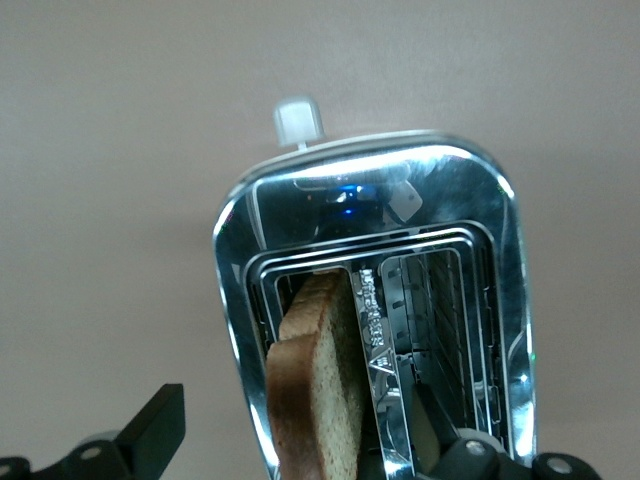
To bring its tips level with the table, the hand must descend 218 mm.
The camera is 362 mm above the table.
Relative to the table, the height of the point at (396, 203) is 185 mm.
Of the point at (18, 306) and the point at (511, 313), the point at (18, 306) is lower.
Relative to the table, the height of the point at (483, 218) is 183 mm.
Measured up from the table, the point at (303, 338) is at 203 mm.
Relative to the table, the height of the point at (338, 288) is 162 mm.
